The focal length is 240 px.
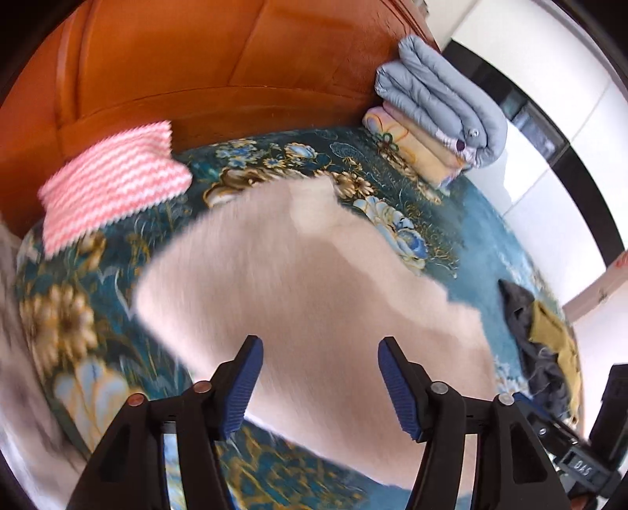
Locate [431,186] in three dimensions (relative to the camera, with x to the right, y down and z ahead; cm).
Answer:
(41.0, -32.3, 76.3)

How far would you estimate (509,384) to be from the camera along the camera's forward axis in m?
0.372

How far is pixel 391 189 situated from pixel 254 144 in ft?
1.161

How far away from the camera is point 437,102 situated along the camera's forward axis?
1.758 feet

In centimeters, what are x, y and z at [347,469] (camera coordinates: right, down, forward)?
(3.0, 19.4, 18.3)

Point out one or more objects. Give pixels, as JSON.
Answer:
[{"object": "dark crumpled garment", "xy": [537, 345]}, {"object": "pink zigzag cloth", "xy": [114, 184]}, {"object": "wooden headboard", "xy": [196, 70]}, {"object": "fluffy cream sweater", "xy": [298, 275]}]

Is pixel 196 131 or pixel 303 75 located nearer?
pixel 196 131

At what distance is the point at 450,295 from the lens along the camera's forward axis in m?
0.432

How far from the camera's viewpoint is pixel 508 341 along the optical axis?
45.5cm

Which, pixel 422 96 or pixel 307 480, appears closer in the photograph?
pixel 307 480

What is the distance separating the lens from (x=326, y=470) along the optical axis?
176 millimetres

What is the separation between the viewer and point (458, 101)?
49.0 centimetres

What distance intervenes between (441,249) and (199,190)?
1.706ft

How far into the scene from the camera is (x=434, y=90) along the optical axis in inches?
20.23

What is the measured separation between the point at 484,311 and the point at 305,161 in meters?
0.532

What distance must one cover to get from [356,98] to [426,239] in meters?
0.538

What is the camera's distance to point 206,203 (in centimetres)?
30.1

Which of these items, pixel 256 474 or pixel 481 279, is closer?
pixel 256 474
